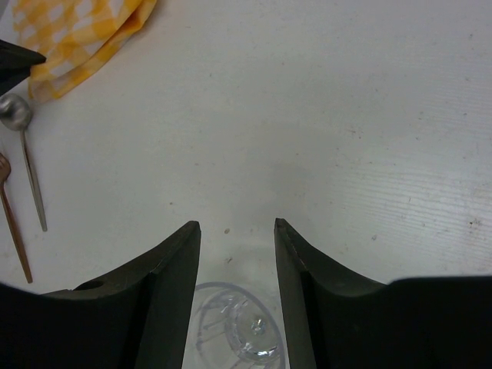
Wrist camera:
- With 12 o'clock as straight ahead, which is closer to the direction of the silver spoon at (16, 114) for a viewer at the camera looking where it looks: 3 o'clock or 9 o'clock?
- 9 o'clock
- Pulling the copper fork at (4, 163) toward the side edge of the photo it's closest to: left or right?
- left
